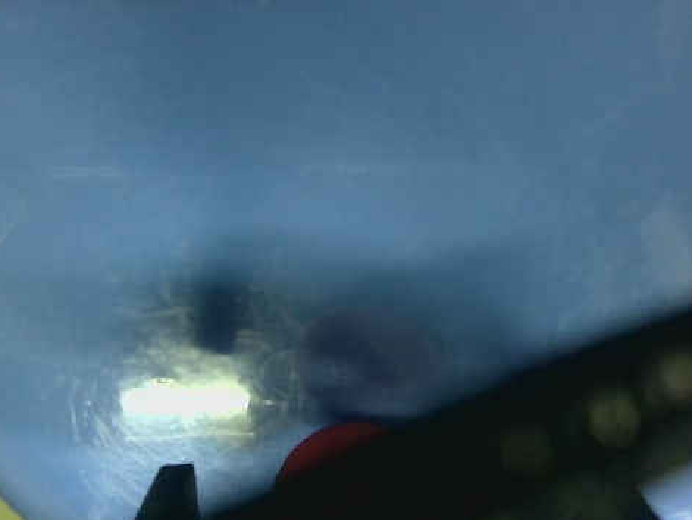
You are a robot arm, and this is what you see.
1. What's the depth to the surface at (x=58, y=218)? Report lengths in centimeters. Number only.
11.8
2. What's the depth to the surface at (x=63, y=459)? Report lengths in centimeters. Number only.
16.9
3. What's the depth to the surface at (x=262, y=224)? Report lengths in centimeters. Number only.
11.9
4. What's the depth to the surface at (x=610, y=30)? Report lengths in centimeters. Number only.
9.4
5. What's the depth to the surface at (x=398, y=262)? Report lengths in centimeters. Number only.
12.4
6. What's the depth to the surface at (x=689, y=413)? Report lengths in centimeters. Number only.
10.8
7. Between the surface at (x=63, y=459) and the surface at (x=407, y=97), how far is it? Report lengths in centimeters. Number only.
12.8
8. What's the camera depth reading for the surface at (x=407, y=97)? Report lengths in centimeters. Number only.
10.2
